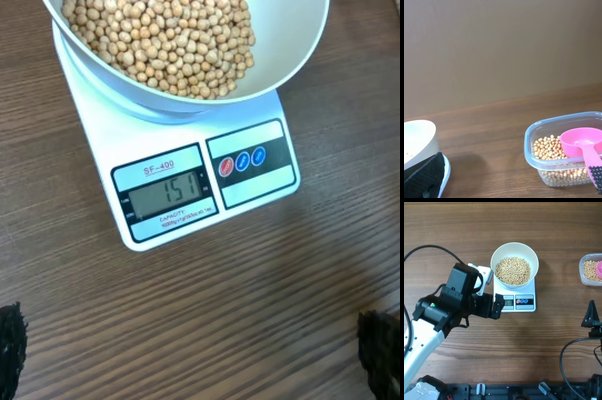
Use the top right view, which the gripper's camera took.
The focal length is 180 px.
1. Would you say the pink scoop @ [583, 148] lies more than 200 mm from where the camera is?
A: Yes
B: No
A
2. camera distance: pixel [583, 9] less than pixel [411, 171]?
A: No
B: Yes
A
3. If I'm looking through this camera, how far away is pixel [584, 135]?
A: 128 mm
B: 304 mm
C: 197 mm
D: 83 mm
B
